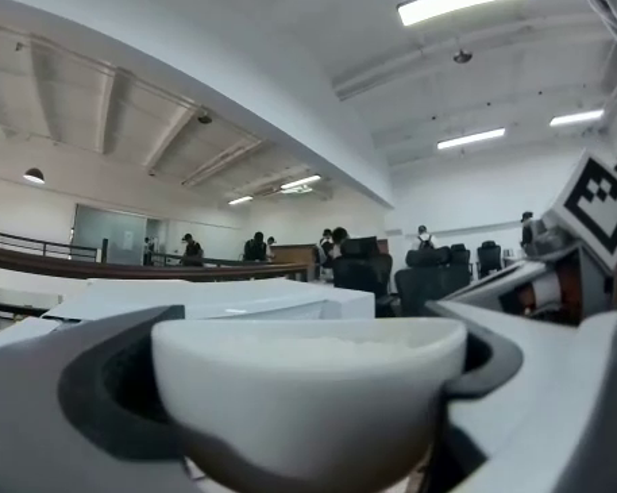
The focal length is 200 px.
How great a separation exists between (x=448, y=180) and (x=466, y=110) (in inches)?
65.78

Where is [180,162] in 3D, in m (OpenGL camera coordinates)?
(-3.528, 2.169, -4.632)

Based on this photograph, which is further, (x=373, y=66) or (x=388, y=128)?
(x=388, y=128)

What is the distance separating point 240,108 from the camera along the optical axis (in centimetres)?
123.2

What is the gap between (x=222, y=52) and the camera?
3.283ft

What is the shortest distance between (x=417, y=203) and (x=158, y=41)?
511.0 cm

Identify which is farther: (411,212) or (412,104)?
(411,212)

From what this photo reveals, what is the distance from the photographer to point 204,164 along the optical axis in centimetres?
484.4

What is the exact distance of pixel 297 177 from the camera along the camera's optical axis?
515.7cm

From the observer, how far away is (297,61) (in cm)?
173.1

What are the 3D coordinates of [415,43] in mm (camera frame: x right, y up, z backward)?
(1406, 2473, -1601)

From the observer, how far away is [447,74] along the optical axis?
6.458 ft

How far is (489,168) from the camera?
3.397 metres

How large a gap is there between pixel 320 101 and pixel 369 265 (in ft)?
6.595

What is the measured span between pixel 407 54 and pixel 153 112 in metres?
4.408

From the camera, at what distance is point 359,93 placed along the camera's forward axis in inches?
92.78

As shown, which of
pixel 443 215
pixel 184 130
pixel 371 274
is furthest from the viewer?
pixel 443 215

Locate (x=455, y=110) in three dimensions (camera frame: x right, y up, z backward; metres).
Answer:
(2.692, 2.307, -2.642)

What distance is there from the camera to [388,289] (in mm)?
1420

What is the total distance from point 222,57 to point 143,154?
500.9 centimetres

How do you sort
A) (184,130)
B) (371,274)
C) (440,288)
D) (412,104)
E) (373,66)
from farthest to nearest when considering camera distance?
(184,130) > (412,104) > (373,66) > (371,274) > (440,288)

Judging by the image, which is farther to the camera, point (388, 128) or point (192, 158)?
point (192, 158)

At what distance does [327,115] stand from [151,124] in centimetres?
372.4
